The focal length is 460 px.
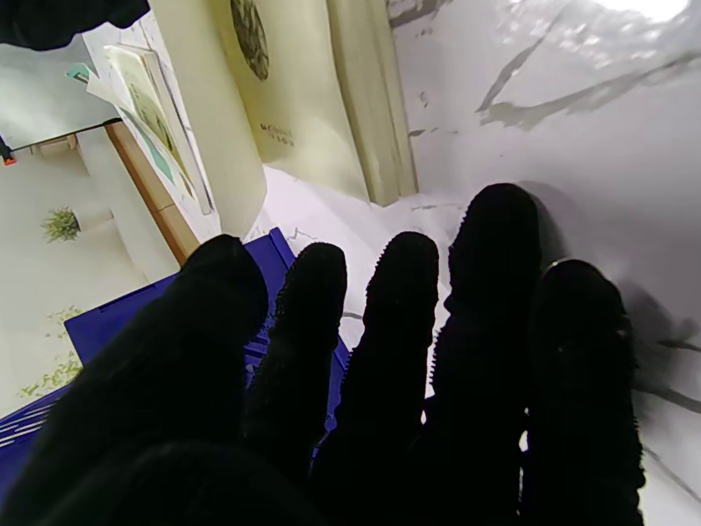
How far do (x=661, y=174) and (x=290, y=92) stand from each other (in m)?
0.112

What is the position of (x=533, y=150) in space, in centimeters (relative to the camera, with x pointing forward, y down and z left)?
(9.6, -2.4, -3.9)

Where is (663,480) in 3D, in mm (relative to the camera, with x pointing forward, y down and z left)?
(103, 50, -73)

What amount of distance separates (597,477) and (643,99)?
62 millimetres

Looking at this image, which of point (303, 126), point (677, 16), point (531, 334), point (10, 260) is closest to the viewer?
point (677, 16)

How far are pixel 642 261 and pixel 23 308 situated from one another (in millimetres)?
935

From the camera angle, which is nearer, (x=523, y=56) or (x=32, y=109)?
(x=523, y=56)

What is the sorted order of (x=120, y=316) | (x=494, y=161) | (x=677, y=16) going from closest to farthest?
(x=677, y=16)
(x=494, y=161)
(x=120, y=316)

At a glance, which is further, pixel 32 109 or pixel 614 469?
pixel 32 109

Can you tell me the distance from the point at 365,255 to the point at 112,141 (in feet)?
3.618

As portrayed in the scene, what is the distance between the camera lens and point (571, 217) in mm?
95

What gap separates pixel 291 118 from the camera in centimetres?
16.0

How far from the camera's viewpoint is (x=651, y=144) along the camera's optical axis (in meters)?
0.075

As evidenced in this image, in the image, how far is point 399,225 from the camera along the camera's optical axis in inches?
6.14

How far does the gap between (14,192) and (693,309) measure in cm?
119.3

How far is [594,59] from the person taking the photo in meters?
0.078

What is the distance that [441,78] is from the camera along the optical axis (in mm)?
110

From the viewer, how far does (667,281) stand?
0.083 metres

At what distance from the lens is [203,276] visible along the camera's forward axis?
0.266ft

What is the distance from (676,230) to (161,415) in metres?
0.088

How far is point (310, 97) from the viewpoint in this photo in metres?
0.143

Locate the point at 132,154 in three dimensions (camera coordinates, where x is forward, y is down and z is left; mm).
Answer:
(1061, -250, 501)

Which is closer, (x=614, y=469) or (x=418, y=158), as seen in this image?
(x=614, y=469)
